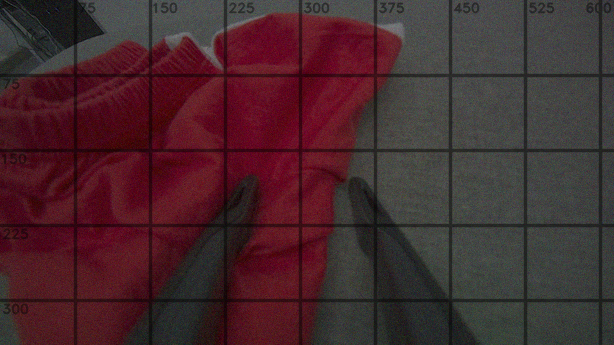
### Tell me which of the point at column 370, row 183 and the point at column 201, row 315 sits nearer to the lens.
the point at column 201, row 315

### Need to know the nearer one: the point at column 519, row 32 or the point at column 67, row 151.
the point at column 67, row 151

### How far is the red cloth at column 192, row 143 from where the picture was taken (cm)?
9.7 cm

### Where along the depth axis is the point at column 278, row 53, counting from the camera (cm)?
12.1 cm

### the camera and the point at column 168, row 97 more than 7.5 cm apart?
yes

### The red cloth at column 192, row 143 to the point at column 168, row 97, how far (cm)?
4.7 cm

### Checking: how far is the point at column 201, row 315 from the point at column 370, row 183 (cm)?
7.2 cm

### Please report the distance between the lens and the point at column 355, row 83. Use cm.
11.0 cm

